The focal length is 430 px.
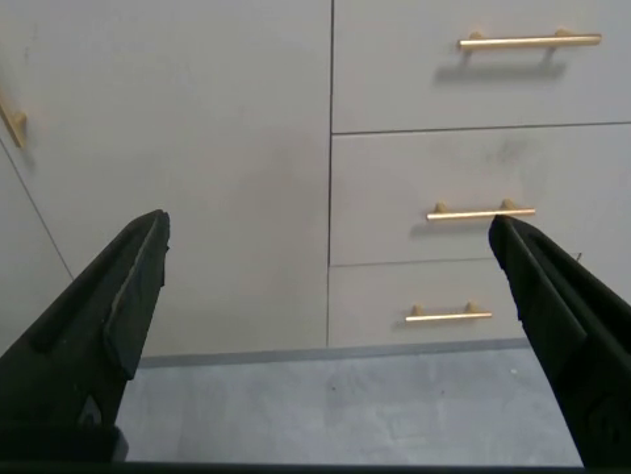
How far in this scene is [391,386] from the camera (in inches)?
30.40

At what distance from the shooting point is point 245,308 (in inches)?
25.91

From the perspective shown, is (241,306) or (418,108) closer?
(418,108)

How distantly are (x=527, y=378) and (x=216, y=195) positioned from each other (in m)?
0.641

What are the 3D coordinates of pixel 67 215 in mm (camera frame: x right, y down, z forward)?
(-316, -27, 536)

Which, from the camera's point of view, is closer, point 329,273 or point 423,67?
point 423,67

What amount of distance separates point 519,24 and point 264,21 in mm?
245

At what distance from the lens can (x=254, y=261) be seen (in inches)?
23.44

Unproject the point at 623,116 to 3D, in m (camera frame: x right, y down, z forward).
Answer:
(0.349, -0.136, 0.495)

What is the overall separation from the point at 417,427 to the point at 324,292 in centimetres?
29.9

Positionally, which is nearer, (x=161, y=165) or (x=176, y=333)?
(x=161, y=165)

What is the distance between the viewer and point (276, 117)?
46.3 cm

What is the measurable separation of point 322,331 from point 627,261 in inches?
18.60

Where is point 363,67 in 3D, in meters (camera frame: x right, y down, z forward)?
(0.048, -0.170, 0.433)

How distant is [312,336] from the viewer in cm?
70.8

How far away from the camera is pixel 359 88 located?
447mm

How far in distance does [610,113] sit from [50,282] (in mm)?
760

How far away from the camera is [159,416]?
29.82 inches

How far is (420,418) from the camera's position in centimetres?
73.9

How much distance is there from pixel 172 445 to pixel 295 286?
0.367 m

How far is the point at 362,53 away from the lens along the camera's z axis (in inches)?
16.72
